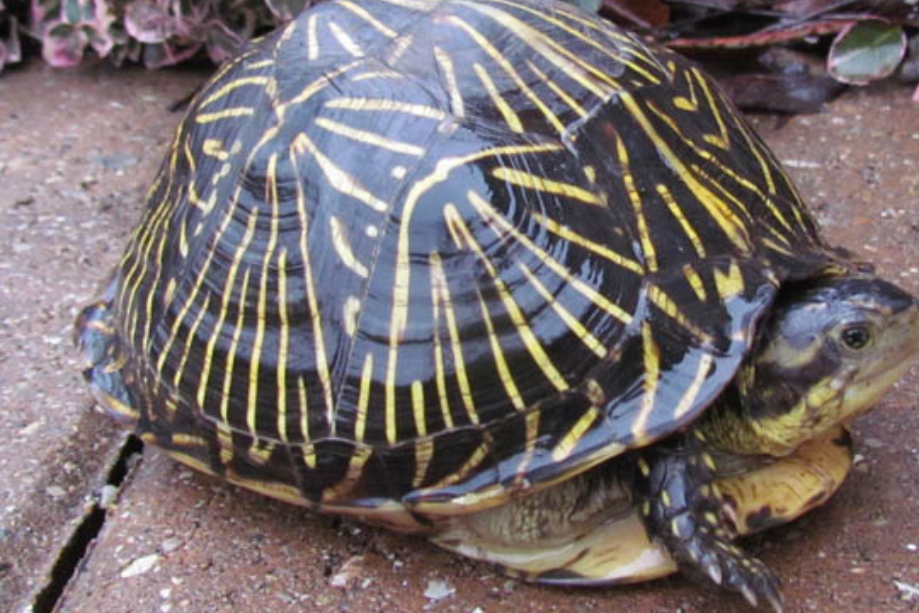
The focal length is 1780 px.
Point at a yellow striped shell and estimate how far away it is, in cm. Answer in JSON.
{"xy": [445, 254], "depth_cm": 30.3}
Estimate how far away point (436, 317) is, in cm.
30.3
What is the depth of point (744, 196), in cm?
32.5
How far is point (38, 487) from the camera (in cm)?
34.6
